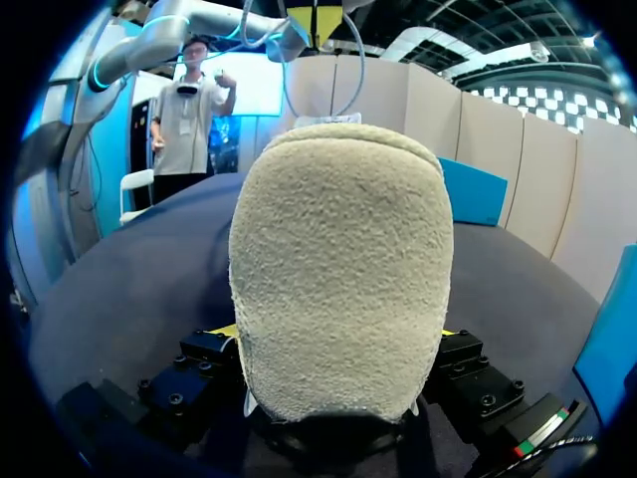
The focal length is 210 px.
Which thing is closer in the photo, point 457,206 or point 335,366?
point 335,366

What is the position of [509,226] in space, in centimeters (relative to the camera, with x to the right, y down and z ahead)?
(204.7, -21.5, 178.6)

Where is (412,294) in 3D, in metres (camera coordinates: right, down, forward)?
(0.023, 0.014, 0.055)

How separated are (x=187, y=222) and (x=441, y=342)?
0.386 m

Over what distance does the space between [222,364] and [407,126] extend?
6.580 ft

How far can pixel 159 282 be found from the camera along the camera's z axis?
16.0 cm

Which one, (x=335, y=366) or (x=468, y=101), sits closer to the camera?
(x=335, y=366)

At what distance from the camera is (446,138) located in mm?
1765

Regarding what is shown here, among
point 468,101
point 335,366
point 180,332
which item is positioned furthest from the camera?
point 468,101

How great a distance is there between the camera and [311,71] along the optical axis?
1478mm

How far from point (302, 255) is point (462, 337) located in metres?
0.076

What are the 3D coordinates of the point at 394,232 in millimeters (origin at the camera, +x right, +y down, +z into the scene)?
(16, -3, 53)

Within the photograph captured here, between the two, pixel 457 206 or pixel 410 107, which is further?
pixel 410 107

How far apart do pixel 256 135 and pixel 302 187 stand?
6.904ft

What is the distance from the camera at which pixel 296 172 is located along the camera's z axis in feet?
0.175

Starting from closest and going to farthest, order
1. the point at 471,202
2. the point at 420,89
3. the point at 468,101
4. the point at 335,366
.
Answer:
the point at 335,366 < the point at 471,202 < the point at 420,89 < the point at 468,101

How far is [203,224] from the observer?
30.0 centimetres

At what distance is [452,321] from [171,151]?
1419 mm

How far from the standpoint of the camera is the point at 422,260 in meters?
0.055

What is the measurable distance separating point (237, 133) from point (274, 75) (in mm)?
720

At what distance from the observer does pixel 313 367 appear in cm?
5.3

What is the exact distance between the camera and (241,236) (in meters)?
0.058

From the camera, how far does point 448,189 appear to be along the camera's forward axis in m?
0.403
